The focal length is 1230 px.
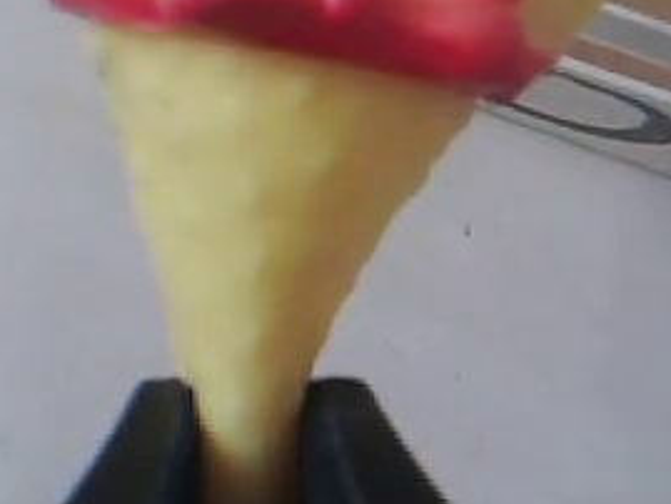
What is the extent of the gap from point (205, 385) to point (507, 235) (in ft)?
0.893

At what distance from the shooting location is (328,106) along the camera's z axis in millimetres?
93

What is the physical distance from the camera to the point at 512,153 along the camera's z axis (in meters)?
0.372

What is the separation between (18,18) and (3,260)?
7.6cm

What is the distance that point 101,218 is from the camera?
36.8cm

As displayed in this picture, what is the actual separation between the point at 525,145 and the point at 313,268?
0.922ft

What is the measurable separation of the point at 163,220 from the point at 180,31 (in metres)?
0.018

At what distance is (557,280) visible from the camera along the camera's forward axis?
0.368 metres

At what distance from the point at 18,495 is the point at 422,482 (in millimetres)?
284

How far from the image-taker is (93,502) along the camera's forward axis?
3.65 inches

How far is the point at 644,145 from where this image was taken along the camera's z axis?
331 mm

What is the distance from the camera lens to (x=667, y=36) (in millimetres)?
230

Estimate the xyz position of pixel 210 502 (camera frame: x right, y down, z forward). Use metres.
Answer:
(-0.011, 0.021, 0.107)

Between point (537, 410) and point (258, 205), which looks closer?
point (258, 205)

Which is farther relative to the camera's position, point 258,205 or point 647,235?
point 647,235

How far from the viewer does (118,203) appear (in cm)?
36.8

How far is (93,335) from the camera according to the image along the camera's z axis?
363 mm

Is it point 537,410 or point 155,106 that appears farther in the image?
point 537,410

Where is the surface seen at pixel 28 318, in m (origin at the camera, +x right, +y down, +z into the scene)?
(-0.091, 0.020, 0.364)

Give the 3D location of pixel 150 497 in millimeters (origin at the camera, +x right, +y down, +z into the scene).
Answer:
(-14, 18, 93)

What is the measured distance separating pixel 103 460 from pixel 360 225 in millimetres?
28
